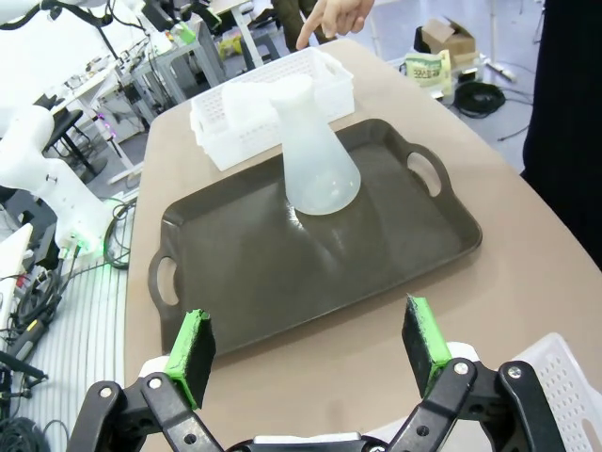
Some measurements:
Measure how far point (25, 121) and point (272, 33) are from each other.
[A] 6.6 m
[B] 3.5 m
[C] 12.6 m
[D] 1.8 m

B

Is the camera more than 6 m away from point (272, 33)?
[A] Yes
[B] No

B

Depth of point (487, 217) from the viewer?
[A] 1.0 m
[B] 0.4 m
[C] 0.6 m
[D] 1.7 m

B

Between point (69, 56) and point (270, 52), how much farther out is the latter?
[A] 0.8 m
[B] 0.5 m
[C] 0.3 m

A

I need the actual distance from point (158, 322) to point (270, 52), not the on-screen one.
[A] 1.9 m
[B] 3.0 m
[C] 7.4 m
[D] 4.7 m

B

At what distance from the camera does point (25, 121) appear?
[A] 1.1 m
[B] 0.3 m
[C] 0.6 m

C

